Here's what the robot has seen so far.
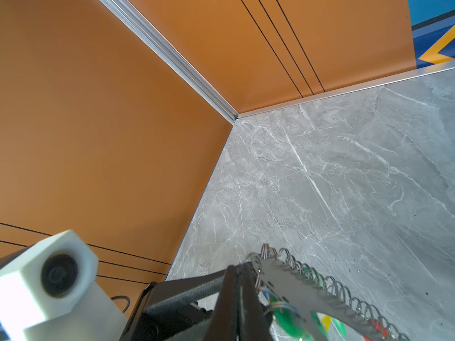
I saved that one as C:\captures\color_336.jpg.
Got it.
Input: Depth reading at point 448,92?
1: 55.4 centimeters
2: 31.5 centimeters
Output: 2
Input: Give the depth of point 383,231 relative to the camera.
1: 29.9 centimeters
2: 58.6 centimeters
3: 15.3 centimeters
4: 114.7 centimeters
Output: 1
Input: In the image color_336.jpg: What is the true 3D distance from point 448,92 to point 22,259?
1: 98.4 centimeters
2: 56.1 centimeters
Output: 2
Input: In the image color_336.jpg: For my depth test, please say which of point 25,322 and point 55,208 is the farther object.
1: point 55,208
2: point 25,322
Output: 1
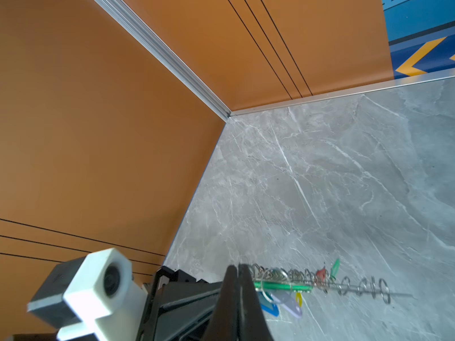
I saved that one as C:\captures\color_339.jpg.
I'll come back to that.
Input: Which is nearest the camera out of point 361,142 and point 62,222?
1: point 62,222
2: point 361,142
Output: 2
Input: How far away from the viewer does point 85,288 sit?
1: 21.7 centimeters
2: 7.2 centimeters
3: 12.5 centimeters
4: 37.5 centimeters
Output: 3
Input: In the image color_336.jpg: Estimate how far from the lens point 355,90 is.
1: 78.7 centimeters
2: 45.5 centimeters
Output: 2
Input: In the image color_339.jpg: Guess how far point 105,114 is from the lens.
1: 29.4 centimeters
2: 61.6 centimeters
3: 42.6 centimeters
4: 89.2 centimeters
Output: 2
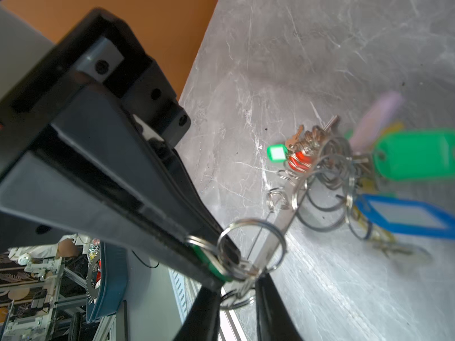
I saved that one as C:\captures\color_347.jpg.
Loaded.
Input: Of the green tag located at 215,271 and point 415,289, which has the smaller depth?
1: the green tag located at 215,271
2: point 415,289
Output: 1
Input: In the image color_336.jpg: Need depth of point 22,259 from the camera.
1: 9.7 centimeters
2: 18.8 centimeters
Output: 1
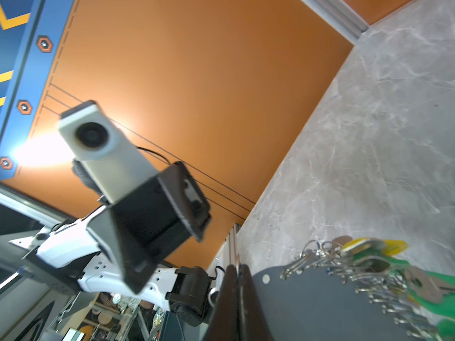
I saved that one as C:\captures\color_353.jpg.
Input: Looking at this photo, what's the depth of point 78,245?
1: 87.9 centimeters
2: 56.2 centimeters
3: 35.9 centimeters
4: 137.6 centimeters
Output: 3
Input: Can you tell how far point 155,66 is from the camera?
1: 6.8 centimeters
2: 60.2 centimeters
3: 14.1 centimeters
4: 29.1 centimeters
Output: 2
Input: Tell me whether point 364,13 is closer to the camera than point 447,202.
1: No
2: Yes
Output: 1
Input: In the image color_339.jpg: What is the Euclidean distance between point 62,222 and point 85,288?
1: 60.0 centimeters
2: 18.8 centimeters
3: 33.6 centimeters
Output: 1
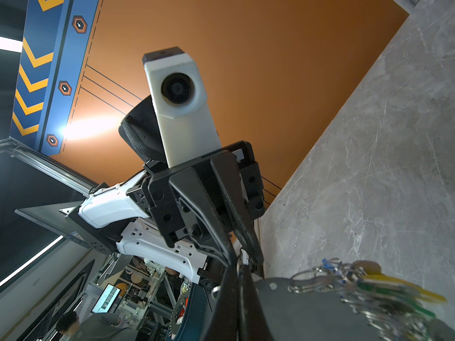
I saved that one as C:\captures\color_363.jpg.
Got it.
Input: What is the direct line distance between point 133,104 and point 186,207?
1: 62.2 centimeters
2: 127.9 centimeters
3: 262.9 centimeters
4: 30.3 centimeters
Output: 1
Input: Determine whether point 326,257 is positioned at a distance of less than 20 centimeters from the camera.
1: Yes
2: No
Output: 2
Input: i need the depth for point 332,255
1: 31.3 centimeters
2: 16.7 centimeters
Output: 1
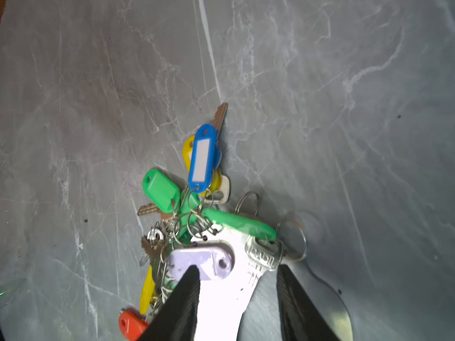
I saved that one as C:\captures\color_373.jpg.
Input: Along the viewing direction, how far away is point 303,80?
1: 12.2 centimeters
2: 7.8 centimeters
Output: 1
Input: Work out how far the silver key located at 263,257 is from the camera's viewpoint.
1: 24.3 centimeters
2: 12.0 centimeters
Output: 2
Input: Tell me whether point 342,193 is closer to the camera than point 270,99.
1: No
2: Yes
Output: 2
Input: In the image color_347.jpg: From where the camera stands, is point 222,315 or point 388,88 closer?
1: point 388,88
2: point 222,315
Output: 1
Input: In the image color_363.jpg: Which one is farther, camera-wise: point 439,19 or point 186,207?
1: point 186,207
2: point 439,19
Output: 2
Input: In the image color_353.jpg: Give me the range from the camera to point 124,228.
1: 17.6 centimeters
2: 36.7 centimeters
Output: 1
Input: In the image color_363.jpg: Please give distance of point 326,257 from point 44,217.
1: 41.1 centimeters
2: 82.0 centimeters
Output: 2
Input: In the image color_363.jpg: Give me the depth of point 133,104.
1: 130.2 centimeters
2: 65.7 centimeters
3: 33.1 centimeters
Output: 2
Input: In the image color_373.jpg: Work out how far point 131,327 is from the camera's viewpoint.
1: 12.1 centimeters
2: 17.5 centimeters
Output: 2
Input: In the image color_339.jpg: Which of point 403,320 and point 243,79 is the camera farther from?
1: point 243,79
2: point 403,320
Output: 1
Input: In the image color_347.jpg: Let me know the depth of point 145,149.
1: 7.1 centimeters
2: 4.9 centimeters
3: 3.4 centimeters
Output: 1
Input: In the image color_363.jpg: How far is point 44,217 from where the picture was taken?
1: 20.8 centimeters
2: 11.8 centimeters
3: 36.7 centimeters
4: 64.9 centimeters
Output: 4
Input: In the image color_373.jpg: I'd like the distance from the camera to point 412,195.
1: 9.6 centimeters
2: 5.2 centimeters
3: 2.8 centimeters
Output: 1
